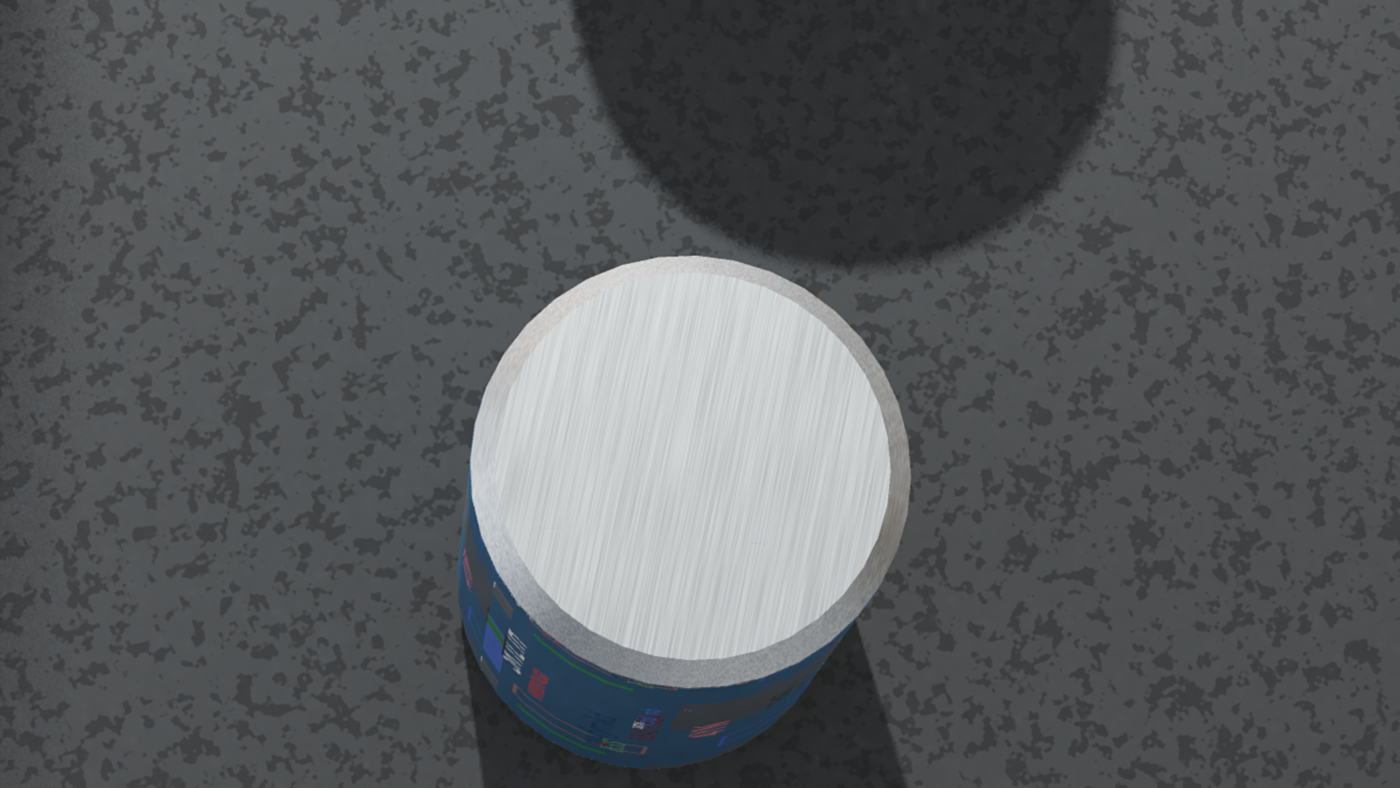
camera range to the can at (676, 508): 630 mm
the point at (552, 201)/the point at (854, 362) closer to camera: the point at (854, 362)
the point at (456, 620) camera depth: 734 mm
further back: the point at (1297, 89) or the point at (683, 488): the point at (1297, 89)
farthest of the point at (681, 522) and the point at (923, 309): the point at (923, 309)
